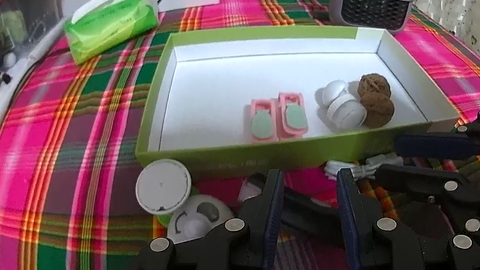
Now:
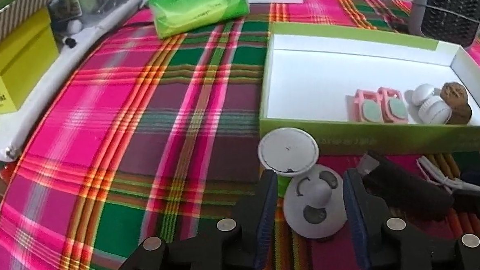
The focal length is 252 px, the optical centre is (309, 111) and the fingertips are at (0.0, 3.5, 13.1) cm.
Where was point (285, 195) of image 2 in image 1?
[167, 232]
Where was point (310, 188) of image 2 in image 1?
[185, 225]
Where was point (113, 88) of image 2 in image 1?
[37, 126]
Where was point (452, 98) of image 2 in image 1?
[370, 92]
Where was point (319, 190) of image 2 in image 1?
[191, 226]
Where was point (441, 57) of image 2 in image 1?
[364, 45]
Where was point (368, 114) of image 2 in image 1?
[257, 130]
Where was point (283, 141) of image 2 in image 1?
[157, 176]
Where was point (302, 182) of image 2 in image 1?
[179, 218]
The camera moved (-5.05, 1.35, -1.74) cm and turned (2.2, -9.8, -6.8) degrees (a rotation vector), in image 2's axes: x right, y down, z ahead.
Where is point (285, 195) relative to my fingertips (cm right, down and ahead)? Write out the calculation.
In image 1: (167, 232)
Lens distortion: too large to triangulate
Estimated depth ~ 13.6 cm
Right of the camera ~ -1.4 cm
Down from the camera ~ 4.7 cm
Offset = (right, down, depth) - fingertips = (-1.4, 4.7, 13.6) - (0.0, 3.5, 13.1) = (-1.4, 1.2, 0.5) cm
Between the fingers? maybe
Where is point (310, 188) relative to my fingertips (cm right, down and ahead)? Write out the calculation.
In image 1: (185, 225)
Lens distortion: too large to triangulate
Estimated depth ~ 13.4 cm
Right of the camera = (x - centre x) * depth / focal length = (310 - 309) * 13.4 / 252 = 0.1 cm
Down from the camera = (y - centre y) * depth / focal length = (188 - 111) * 13.4 / 252 = 4.1 cm
Offset = (right, down, depth) - fingertips = (0.1, 4.1, 13.4) - (0.0, 3.5, 13.1) = (0.1, 0.6, 0.3) cm
Between the fingers? yes
